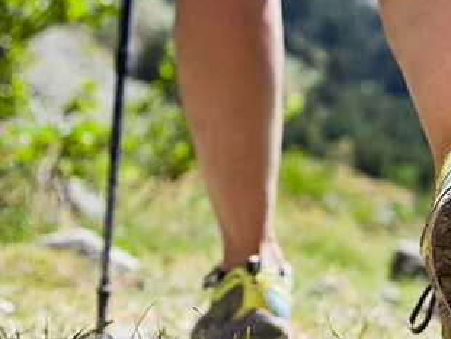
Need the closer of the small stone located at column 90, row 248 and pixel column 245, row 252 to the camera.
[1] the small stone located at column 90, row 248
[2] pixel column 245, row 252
[2]
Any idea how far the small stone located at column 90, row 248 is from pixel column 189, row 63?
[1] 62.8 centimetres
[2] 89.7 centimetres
[2]
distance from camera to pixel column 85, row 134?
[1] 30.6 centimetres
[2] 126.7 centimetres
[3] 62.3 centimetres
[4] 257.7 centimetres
[4]
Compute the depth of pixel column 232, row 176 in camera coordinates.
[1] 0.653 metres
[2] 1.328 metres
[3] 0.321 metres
[2]
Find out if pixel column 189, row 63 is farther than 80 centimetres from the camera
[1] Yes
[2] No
[1]
